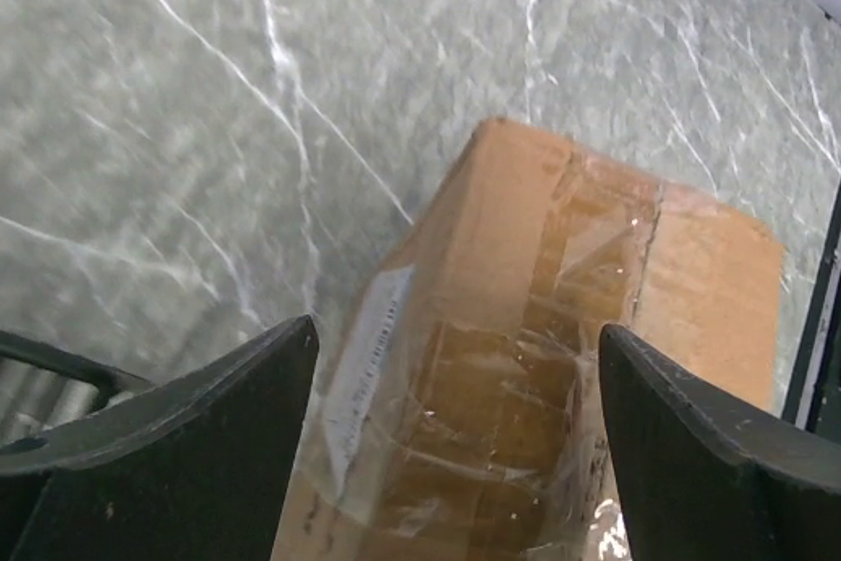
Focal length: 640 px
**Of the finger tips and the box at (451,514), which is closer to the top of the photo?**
The finger tips.

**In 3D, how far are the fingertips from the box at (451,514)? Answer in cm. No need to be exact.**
~4 centimeters.

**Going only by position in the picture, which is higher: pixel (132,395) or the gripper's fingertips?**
The gripper's fingertips.

